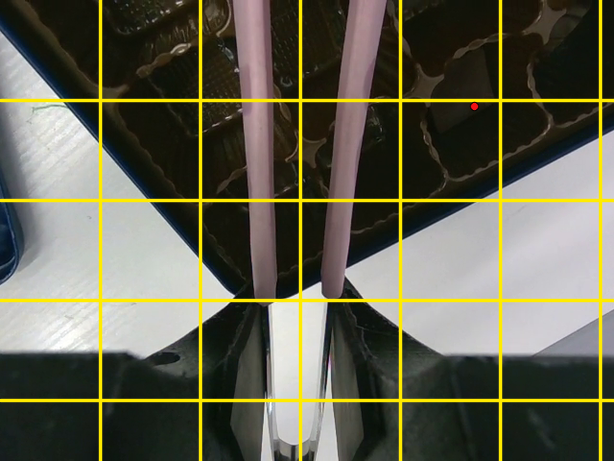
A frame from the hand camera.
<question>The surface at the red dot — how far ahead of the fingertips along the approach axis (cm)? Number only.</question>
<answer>6.0</answer>
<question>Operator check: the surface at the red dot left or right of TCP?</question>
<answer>right</answer>
